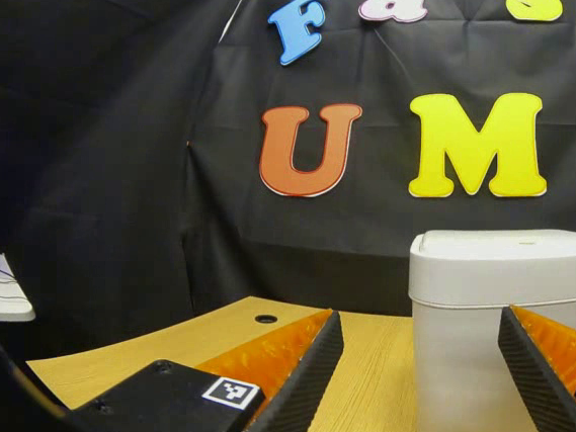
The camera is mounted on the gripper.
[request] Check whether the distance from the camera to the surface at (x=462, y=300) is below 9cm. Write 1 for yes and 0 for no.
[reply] 0
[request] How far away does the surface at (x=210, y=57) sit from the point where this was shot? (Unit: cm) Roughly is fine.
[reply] 101cm.
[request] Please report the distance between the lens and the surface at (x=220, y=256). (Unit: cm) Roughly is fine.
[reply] 100cm.
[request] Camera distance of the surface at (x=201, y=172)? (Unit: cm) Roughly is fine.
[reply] 100cm.
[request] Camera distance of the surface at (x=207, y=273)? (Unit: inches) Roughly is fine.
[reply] 40in.
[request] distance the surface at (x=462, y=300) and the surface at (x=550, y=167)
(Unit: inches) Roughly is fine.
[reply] 24in.
